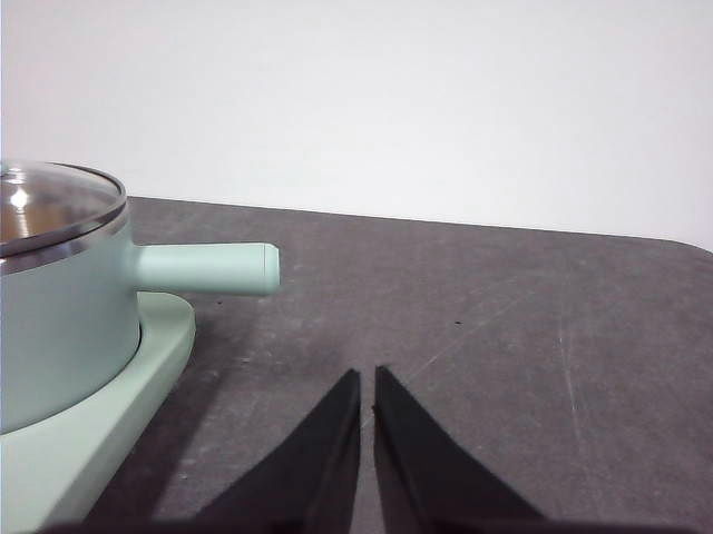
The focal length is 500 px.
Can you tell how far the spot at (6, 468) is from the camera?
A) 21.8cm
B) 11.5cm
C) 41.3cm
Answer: A
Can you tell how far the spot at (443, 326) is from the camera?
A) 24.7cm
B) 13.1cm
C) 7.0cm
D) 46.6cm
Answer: D
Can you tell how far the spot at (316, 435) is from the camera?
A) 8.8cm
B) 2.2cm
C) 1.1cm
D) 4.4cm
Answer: A
